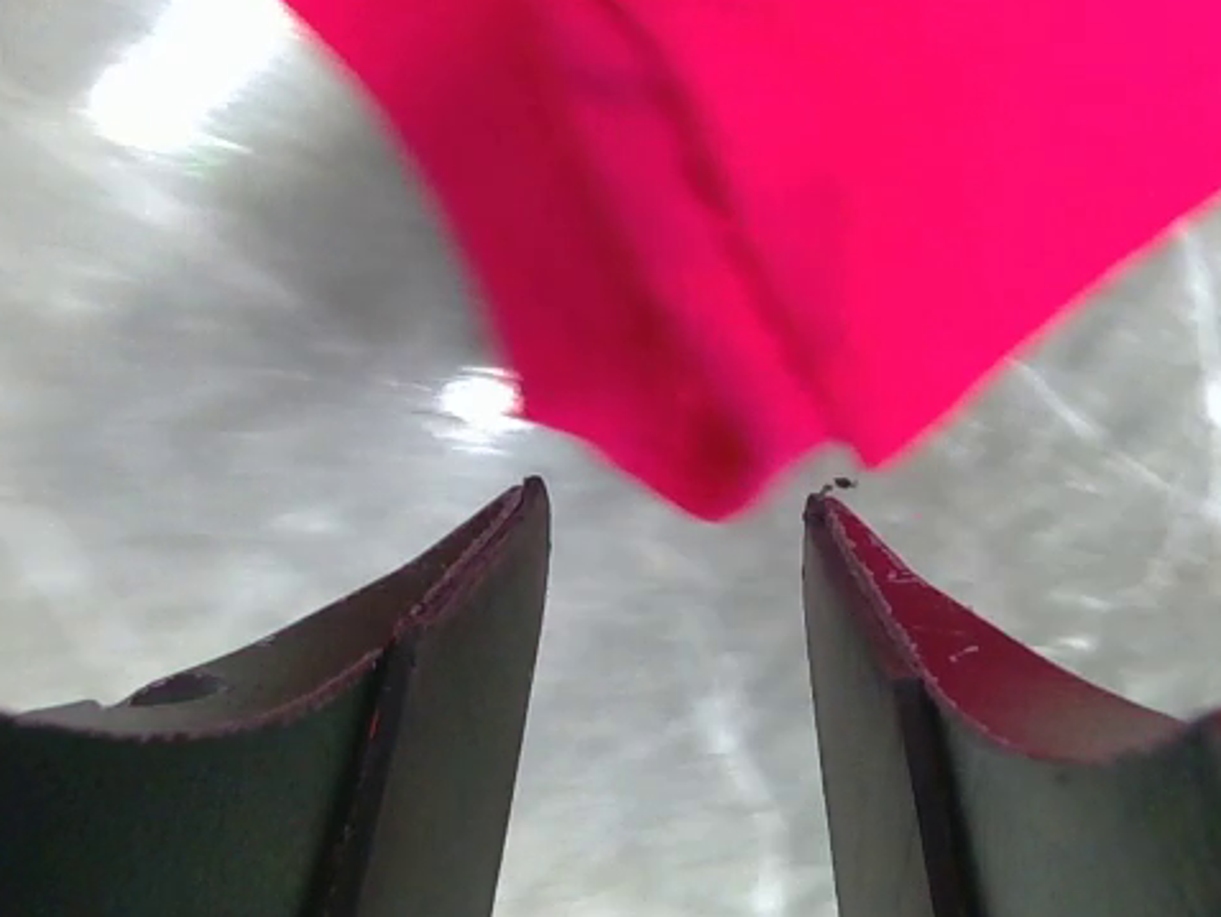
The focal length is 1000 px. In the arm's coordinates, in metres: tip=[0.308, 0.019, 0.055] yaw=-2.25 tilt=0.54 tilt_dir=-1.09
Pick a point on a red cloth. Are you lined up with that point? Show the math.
Red cloth: pixel (788, 85)
Where the gripper would land: (628, 397)
Error right in the image ≈ 0.030 m
Error up in the image ≈ 0.057 m
Image right, in the arm's axes = (cos(yaw), sin(yaw)) = (cos(-2.25), sin(-2.25)) = (-0.628, -0.778)
Image up, in the arm's axes = (-sin(yaw), cos(yaw)) = (0.778, -0.628)
Move = error right × image right + error up × image up = 0.030 × (-0.628, -0.778) + 0.057 × (0.778, -0.628) = (0.026, -0.059) m
New position = tip + move = (0.308, 0.019) + (0.026, -0.059) = (0.334, -0.040) m
Length of the move = √(0.026² + (-0.059)²) = 0.064 m
Lined up (within 0.02 m)? 0.064 ≥ 0.02, so no
